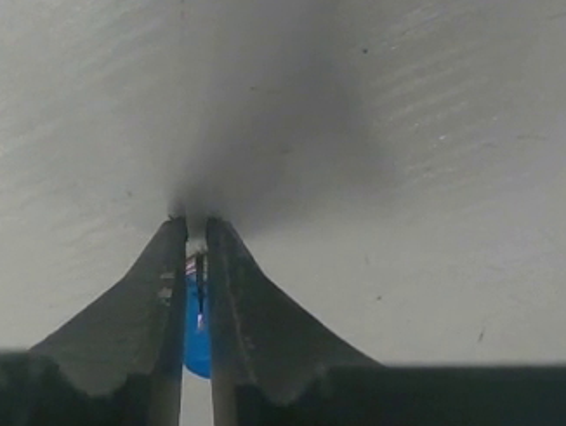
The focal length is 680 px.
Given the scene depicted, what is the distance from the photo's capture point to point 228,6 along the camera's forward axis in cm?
11.0

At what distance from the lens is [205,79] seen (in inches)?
4.75

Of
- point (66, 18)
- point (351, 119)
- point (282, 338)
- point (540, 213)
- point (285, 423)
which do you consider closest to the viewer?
point (285, 423)

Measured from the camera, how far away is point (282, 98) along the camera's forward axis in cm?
12.5

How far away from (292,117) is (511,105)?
1.59 inches

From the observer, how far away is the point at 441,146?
137 mm

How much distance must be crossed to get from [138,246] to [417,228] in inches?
2.48

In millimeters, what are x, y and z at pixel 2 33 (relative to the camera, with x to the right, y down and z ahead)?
(-48, -31, 110)

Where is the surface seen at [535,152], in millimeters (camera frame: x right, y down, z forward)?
(49, -12, 140)

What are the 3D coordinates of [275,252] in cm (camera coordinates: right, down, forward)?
(-0.2, 0.9, 15.9)

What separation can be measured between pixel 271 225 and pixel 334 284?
1.07 inches

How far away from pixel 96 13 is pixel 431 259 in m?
0.096

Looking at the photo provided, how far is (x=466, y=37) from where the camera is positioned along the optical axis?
0.118 metres

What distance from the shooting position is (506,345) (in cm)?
19.4

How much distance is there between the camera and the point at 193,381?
20.3cm

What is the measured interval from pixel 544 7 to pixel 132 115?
0.074m

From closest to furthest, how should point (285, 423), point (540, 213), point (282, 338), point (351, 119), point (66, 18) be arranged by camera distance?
point (285, 423) < point (282, 338) < point (66, 18) < point (351, 119) < point (540, 213)

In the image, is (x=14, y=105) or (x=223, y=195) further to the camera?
(x=223, y=195)

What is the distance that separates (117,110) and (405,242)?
73 millimetres

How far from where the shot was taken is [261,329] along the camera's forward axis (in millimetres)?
87

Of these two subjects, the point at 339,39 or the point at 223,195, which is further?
the point at 223,195

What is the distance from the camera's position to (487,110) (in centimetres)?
13.0
